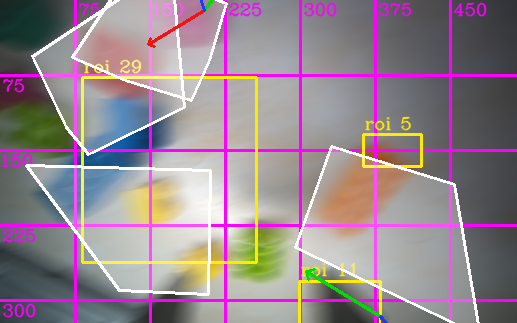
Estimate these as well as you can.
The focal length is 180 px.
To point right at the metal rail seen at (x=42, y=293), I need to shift 0.220 m left and 0.099 m down.
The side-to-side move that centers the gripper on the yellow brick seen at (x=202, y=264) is 0.044 m left.
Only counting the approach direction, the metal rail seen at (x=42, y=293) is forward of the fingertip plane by 0.049 m.
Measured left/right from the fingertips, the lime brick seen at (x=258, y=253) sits 0.002 m right.
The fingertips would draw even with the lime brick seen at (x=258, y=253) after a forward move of 0.034 m.
